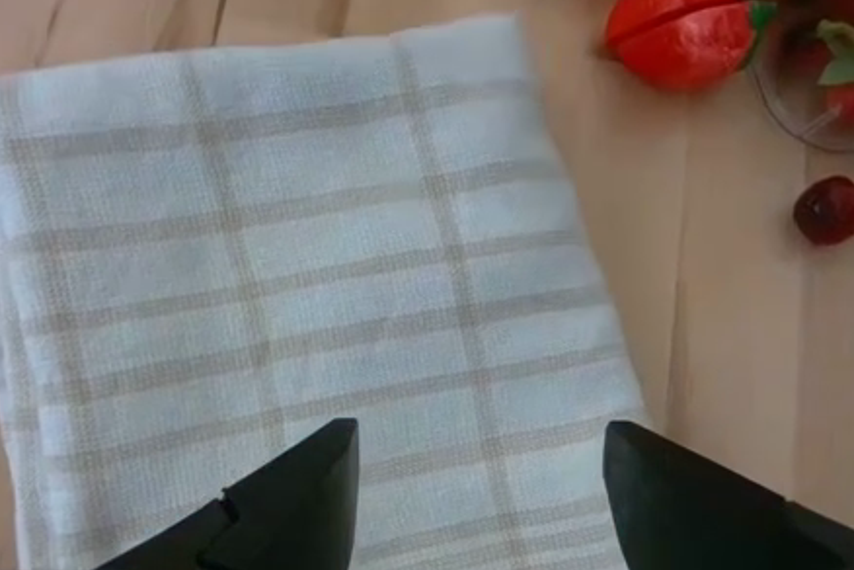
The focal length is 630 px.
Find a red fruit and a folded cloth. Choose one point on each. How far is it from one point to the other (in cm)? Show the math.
Red fruit: at (685, 26), depth ≈ 20.3 cm
Folded cloth: at (307, 272), depth ≈ 18.4 cm
Difference across the image ≈ 14.4 cm
Depth difference = 20.3 − 18.4 = 1.9 cm
Total distance = √(difference across the image² + depth difference²) = √(14.4² + 1.9²) = 14.5 cm
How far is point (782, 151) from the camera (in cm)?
23.5
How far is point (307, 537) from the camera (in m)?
0.075
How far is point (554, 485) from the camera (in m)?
0.185
